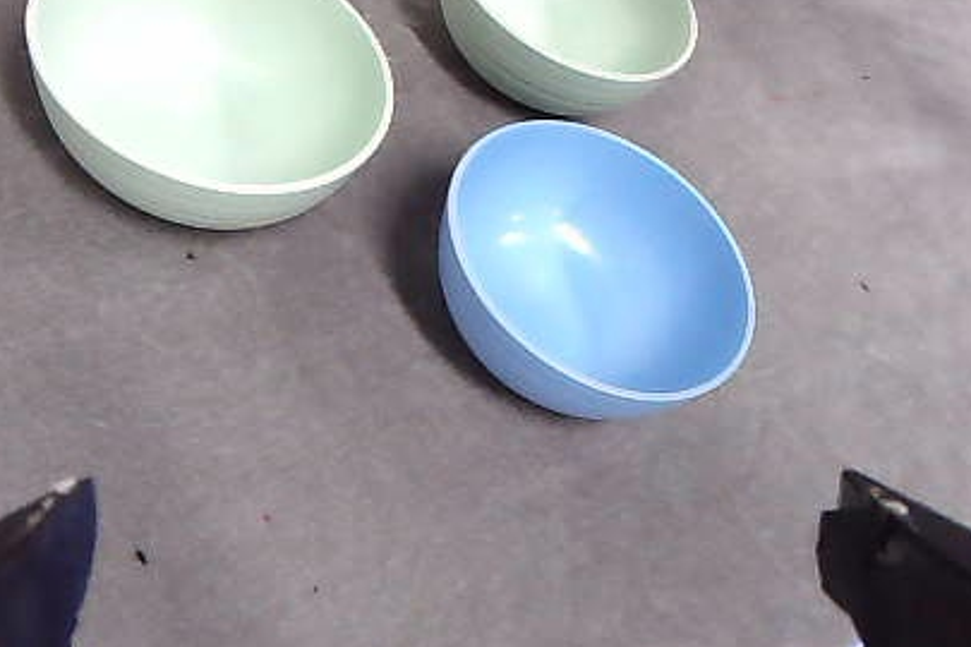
Is the target, the blue bowl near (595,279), left or right of where the fingers are? Right, I think.
Looking down the gripper's axis, how far ahead of the tips is the blue bowl (centimetres)? Looks like 34.9 centimetres.
